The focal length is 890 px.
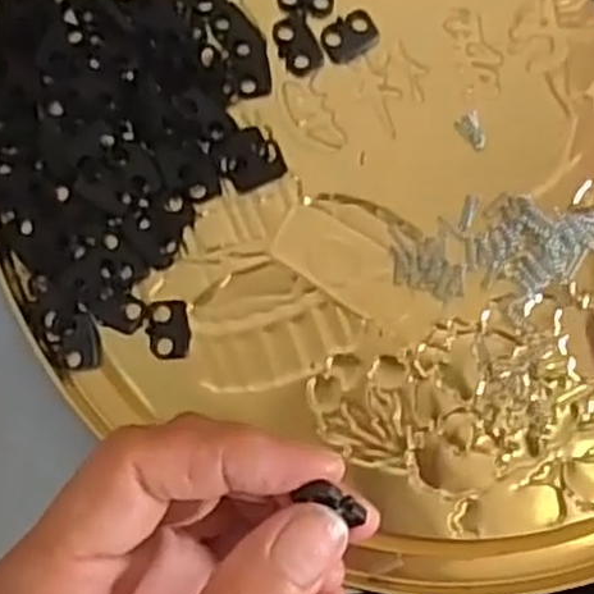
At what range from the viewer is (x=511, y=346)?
287 millimetres

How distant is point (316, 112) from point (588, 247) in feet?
0.33

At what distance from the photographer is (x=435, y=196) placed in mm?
294

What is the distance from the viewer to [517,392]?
285mm

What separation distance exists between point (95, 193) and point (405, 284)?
100 mm

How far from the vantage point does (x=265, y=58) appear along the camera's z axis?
0.30 meters

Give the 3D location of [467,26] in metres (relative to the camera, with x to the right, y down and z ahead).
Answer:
(0.058, -0.090, 0.304)

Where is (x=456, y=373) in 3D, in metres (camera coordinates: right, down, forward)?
(0.052, 0.025, 0.286)

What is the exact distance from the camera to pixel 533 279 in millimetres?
290

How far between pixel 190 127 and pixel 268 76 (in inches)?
1.21

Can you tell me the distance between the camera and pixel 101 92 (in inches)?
11.69

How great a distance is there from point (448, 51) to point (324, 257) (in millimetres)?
81

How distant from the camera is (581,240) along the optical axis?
0.954 ft

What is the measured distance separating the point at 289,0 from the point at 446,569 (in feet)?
0.63

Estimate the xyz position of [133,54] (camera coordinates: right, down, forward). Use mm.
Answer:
(-49, -74, 296)

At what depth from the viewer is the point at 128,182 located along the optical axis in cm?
29.2

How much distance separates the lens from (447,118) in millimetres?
299

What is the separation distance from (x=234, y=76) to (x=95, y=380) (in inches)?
4.21
